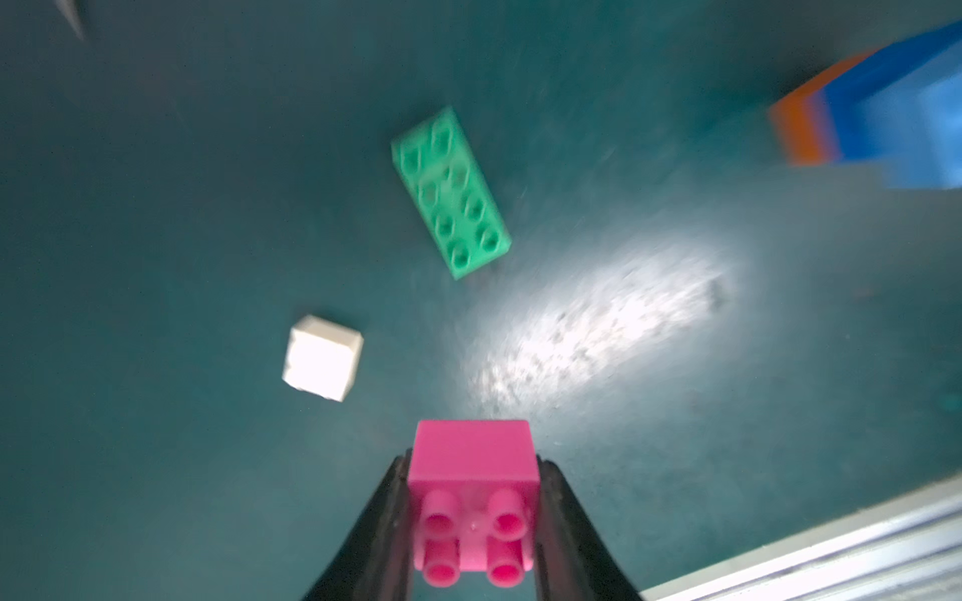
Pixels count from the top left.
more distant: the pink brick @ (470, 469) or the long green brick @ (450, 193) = the long green brick
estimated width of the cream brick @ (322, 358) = 39 mm
